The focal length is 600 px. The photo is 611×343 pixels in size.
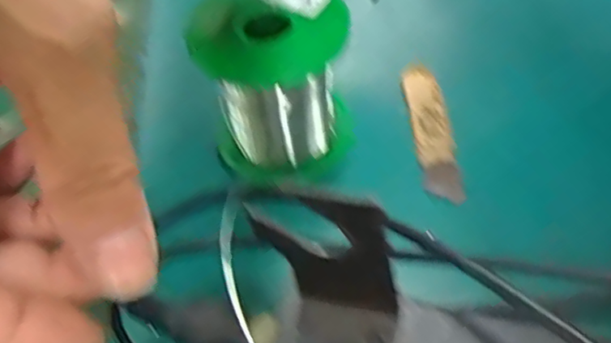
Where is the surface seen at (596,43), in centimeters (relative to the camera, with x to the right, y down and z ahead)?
(17.9, -7.9, 36.6)

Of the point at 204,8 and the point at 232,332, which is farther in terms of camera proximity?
the point at 204,8

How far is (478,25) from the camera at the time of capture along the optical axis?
1.333 feet

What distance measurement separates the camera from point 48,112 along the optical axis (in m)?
0.126

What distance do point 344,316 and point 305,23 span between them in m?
0.130

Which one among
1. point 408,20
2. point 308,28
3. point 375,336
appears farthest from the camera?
point 408,20

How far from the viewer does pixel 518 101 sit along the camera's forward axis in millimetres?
391

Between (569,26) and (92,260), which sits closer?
(92,260)

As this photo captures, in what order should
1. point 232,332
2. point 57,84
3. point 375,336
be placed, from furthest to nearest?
point 232,332, point 375,336, point 57,84

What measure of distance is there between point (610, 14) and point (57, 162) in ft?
1.146

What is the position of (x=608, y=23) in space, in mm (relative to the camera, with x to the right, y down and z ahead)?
(185, -90, 365)

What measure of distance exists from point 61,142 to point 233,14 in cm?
14.3

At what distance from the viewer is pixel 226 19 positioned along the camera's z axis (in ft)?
0.838

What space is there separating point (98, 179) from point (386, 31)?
0.322 meters

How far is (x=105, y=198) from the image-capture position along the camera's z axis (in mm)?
135

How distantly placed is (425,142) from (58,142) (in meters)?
0.200

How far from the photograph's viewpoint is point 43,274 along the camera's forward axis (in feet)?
0.515

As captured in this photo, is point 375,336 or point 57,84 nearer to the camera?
point 57,84

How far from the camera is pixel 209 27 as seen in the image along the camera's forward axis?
0.255 metres

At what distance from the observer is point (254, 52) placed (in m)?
0.244

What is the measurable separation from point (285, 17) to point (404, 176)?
7.57 inches

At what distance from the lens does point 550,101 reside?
37.7 cm

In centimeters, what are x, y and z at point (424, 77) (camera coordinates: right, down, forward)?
(6.3, -5.0, 31.4)
